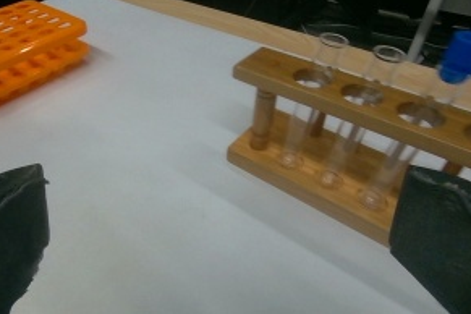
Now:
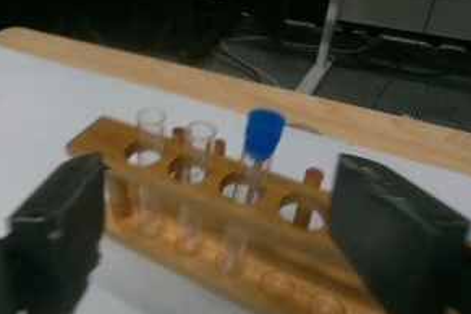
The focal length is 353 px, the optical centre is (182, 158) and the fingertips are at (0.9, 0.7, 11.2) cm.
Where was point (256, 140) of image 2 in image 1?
[460, 59]
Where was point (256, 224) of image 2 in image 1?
[439, 145]
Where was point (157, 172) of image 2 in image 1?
[330, 94]
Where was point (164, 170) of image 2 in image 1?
[336, 93]
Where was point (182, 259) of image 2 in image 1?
[321, 190]
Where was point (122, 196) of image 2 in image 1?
[266, 127]
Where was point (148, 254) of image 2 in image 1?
[281, 185]
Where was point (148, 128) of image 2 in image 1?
[325, 52]
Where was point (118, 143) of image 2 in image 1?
[285, 68]
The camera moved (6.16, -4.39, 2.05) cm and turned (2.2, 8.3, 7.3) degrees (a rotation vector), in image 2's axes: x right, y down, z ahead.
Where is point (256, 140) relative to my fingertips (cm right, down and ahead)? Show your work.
In image 1: (460, 59)
Lens distortion: small
Without the rotation = (460, 59) rotated by (-2.2, -8.3, -7.3) degrees = (371, 54)
Parallax in x = 371 - 256 = 115 px
Pixels from centre = 371 - 182 = 189 px
Depth = (focal length × move right - pixels from centre × move ahead) / parallax = (353 × 6.16 - 189 × 2.05) / 115 = (2174.48 - 387.45) / 115 = 1787.03 / 115 = 15.5 cm
Right of the camera = (x - centre x) × depth / focal length = (256 - 182) × 15.5 / 353 = 3.2 cm
Down from the camera = (y - centre y) × depth / focal length = (140 - 158) × 15.5 / 353 = -0.8 cm
From the fingertips = (right, down, depth) - fingertips = (3.2, -0.8, 15.5) - (0.9, 0.7, 11.2) = (2.3, -1.5, 4.3) cm
Is that point where the fingertips would close? no
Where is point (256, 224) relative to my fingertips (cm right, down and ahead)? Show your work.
In image 1: (439, 145)
Lens distortion: small
Without the rotation = (439, 145) rotated by (-2.2, -8.3, -7.3) degrees = (365, 132)
Parallax in x = 365 - 256 = 109 px
Pixels from centre = 365 - 182 = 183 px
Depth = (focal length × move right - pixels from centre × move ahead) / parallax = (353 × 6.16 - 183 × 2.05) / 109 = (2174.48 - 375.15) / 109 = 1799.33 / 109 = 16.5 cm
Right of the camera = (x - centre x) × depth / focal length = (256 - 182) × 16.5 / 353 = 3.5 cm
Down from the camera = (y - centre y) × depth / focal length = (224 - 158) × 16.5 / 353 = 3.1 cm
From the fingertips = (right, down, depth) - fingertips = (3.5, 3.1, 16.5) - (0.9, 0.7, 11.2) = (2.6, 2.4, 5.3) cm
Is that point where the fingertips would close? no
